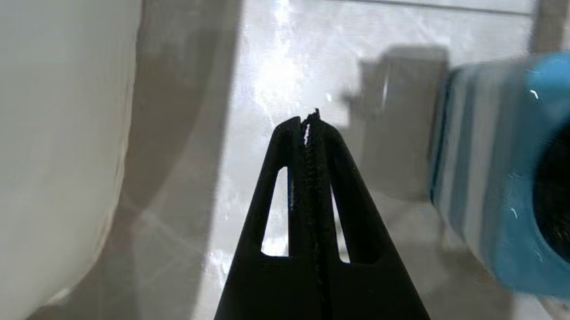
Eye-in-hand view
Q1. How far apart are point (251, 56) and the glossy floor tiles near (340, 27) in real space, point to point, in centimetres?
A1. 7.9 centimetres

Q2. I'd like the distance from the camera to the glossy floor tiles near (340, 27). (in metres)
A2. 0.358 metres

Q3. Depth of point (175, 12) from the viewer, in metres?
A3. 0.371 metres

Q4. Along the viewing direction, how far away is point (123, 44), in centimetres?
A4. 35.5 centimetres

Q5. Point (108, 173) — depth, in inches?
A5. 14.9 inches

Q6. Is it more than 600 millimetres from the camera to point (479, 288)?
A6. no

